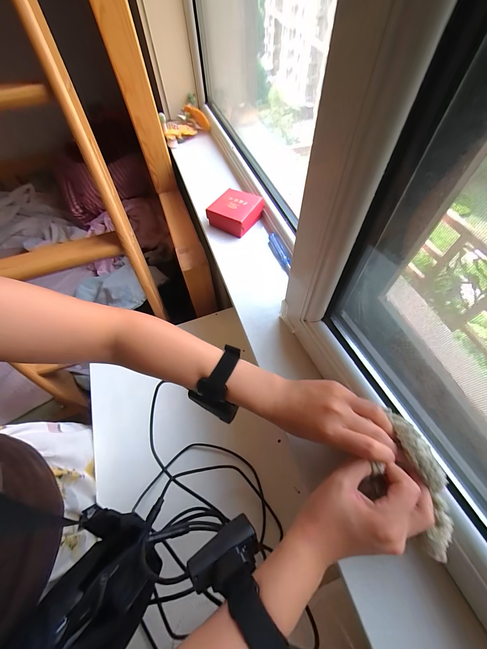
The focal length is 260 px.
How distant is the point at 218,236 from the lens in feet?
1.84

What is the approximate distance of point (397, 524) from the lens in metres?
0.22

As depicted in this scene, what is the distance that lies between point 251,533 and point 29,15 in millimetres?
770

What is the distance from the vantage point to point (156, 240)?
1081 mm

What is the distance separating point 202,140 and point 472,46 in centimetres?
71.2

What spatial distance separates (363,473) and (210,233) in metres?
0.51

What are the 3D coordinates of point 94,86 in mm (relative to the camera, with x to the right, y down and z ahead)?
(-470, -749, 814)

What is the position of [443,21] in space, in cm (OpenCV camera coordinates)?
(10.0, -15.1, 12.9)

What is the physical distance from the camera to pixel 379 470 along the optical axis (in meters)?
0.25

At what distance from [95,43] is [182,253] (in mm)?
530

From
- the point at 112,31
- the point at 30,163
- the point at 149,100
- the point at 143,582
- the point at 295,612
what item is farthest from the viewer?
the point at 30,163

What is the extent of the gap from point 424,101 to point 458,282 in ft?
3.50

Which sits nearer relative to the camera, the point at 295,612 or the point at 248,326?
the point at 295,612

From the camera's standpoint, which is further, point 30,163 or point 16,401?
point 30,163

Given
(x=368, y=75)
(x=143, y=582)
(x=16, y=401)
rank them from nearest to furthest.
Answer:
(x=368, y=75) < (x=143, y=582) < (x=16, y=401)

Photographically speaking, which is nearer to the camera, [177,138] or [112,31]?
[112,31]

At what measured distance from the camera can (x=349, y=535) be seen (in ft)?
0.74

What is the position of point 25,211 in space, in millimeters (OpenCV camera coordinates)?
(-1102, -571, 1311)

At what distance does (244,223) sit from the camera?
52.0 cm

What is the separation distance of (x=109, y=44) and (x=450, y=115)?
0.71 meters

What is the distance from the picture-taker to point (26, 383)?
0.91 m

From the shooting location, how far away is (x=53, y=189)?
136.6cm

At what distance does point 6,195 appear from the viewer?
1306 millimetres
